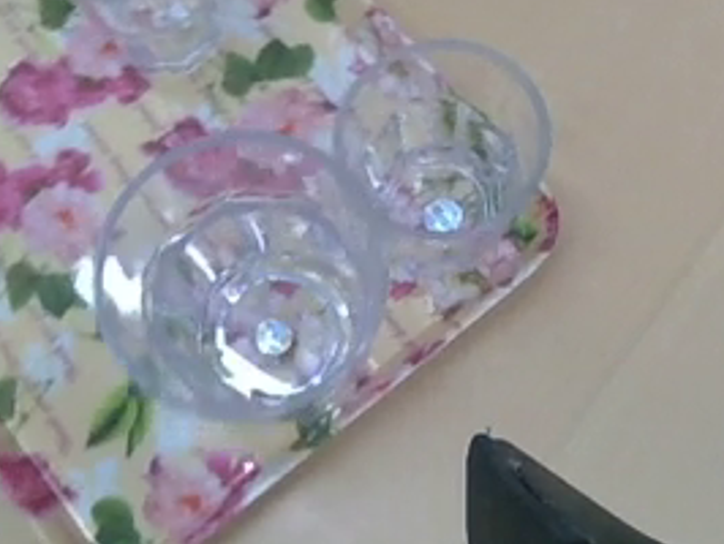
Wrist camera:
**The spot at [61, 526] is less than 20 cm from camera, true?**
No.

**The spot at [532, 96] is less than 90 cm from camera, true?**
Yes.

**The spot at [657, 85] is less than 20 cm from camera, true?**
No.

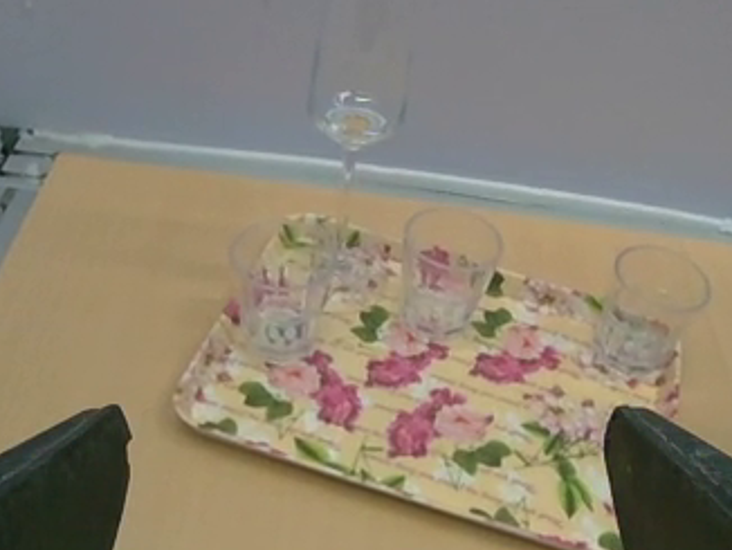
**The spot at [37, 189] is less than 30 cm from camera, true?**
No.

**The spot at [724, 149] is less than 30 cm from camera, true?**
No.

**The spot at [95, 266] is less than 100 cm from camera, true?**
Yes.

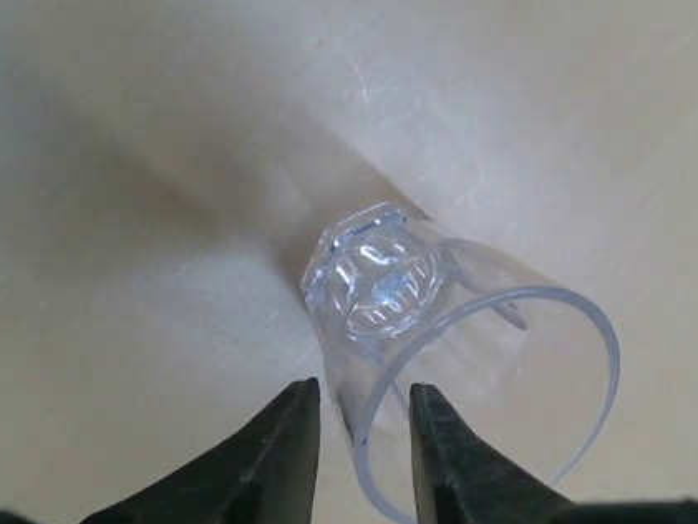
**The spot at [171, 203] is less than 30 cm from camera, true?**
Yes.

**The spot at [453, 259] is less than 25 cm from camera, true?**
Yes.

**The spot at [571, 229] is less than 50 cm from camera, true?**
Yes.

